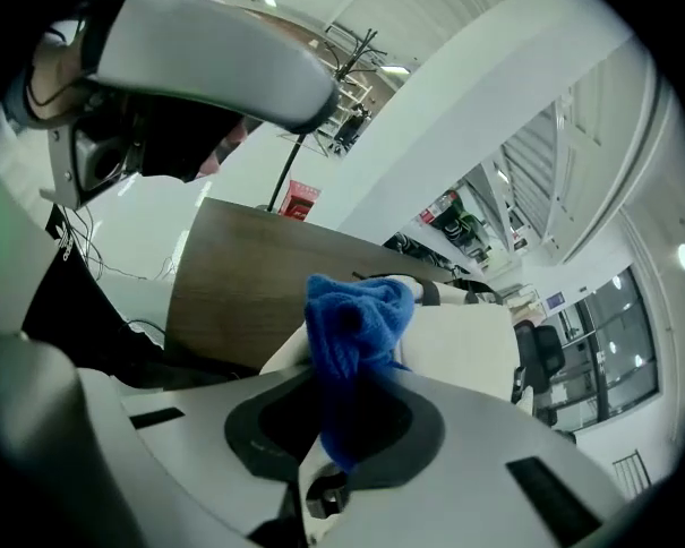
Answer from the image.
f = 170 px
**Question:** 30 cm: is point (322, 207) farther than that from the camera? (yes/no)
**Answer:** Yes.

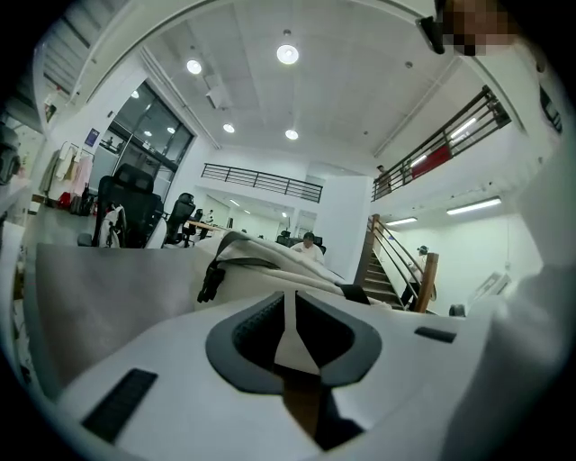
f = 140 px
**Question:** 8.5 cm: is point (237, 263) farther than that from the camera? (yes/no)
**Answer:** Yes.

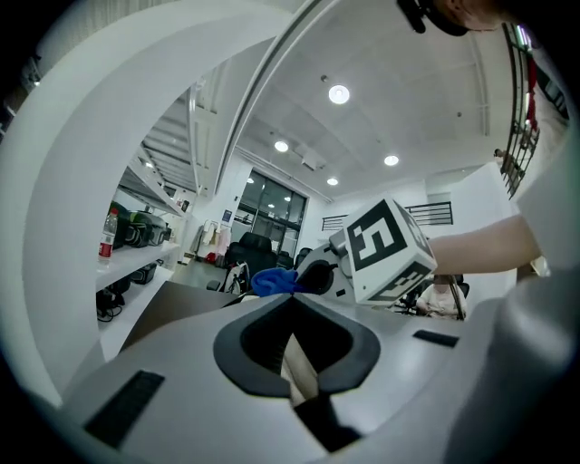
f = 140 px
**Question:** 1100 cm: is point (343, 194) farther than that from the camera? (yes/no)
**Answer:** No.

